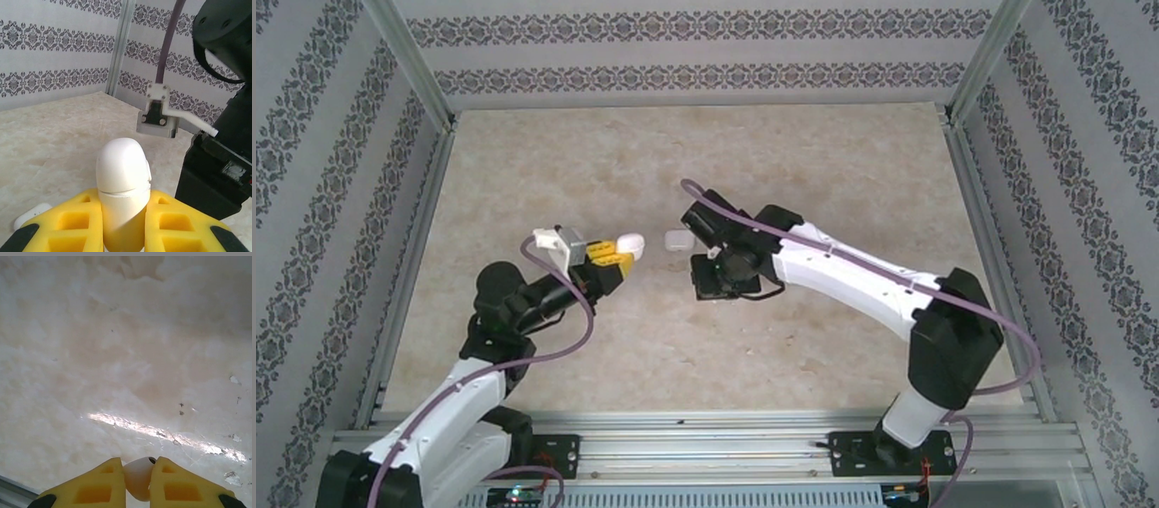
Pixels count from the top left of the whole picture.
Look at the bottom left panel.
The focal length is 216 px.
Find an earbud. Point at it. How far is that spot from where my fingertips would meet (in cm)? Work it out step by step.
Where the fingertips would meet: pixel (138, 471), depth ≈ 9.3 cm
Earbud: pixel (137, 480), depth ≈ 8.9 cm
Forward = object depth - fingertip depth = 8.9 - 9.3 = -0.4 cm
Right of the fingertips ≈ -0.1 cm
Down from the fingertips ≈ 0.2 cm
Straight-line distance = sqrt(forward^2 + right^2 + down^2) = sqrt((-0.4)^2 + (-0.1)^2 + 0.2^2) = 0.5 cm
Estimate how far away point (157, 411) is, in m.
0.212
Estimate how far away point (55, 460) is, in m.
0.260
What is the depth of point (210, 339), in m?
0.185
